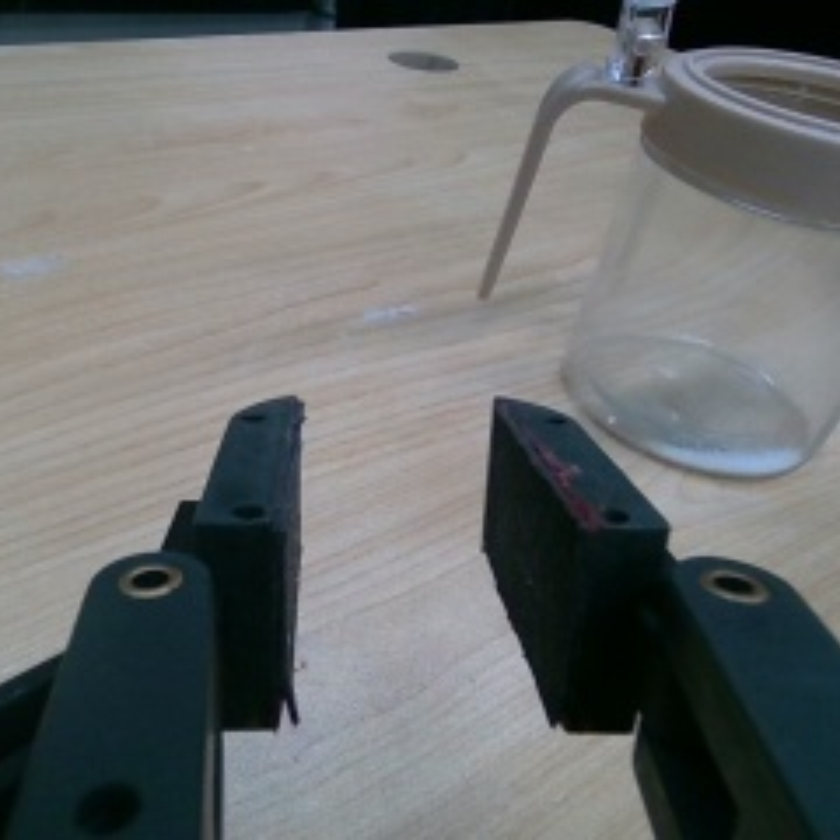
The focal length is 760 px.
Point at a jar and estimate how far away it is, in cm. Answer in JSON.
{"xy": [782, 264], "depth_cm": 17.4}
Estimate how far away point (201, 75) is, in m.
0.451
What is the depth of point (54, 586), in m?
0.164
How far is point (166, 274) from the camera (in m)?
0.269
